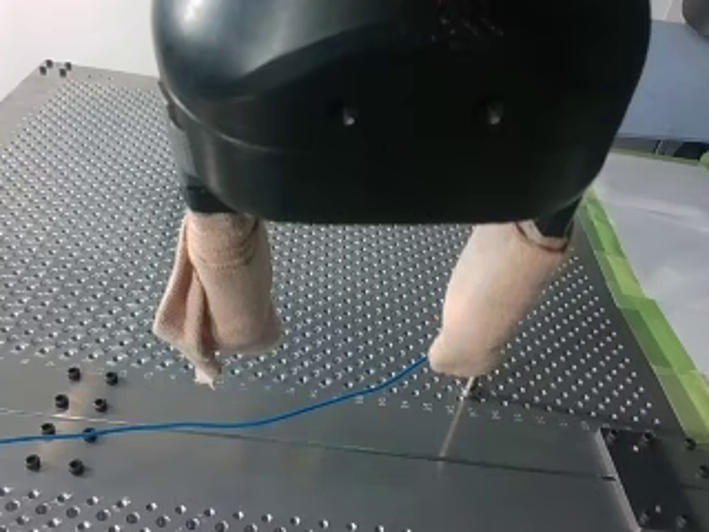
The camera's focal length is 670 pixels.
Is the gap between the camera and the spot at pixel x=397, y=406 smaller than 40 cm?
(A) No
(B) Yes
A
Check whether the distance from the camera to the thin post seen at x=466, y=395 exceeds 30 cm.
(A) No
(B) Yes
B
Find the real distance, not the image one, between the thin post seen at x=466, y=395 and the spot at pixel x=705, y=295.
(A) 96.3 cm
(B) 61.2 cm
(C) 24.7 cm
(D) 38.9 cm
D
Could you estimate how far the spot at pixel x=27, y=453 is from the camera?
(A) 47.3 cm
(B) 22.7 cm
A
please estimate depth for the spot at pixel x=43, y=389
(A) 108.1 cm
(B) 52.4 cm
B
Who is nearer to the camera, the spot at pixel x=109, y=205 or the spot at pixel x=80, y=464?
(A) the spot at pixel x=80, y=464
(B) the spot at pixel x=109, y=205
A
